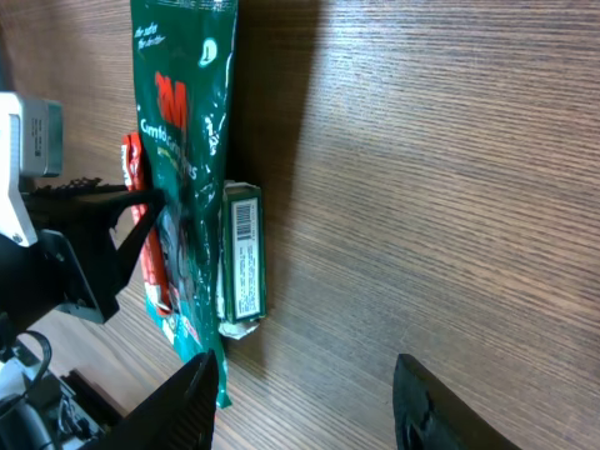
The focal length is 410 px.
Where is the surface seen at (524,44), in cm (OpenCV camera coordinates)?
(8.8, -7.1, 15.6)

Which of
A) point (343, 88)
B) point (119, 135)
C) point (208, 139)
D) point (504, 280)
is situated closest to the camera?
point (504, 280)

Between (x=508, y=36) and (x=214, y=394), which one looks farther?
(x=508, y=36)

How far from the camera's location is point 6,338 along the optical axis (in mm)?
207

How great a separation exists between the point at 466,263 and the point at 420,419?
0.135 metres

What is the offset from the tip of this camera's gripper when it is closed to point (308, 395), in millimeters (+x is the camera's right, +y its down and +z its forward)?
(5, 87, 194)

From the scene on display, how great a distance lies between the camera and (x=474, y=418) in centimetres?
6.4

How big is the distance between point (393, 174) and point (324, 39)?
7.8 cm

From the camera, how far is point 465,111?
0.574 feet

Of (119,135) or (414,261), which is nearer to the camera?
(414,261)

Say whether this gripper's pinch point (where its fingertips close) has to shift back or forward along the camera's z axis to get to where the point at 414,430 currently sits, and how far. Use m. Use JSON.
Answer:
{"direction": "back", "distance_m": 0.017}

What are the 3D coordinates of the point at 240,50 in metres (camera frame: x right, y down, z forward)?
(-0.035, -0.104, 0.241)

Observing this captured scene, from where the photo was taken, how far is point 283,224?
0.258 metres

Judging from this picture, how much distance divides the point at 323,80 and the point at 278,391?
227mm

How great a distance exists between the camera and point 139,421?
0.208 feet

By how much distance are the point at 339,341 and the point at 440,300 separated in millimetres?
77

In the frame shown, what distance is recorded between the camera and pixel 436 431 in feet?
0.212

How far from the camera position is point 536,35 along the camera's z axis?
0.152m

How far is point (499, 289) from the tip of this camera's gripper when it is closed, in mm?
130

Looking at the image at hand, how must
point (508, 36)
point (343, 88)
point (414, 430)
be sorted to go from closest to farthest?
point (414, 430) → point (508, 36) → point (343, 88)

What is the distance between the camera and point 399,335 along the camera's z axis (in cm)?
22.7

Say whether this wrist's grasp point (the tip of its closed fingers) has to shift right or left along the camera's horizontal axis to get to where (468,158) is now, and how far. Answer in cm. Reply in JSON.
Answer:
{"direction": "right", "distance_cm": 7.4}

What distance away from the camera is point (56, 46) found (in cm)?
36.8

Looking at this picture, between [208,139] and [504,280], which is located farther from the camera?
[208,139]

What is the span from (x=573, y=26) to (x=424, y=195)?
0.087 metres

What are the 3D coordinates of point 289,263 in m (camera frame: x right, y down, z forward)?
(-0.007, 0.025, 0.264)

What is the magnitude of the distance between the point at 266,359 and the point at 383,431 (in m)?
0.098
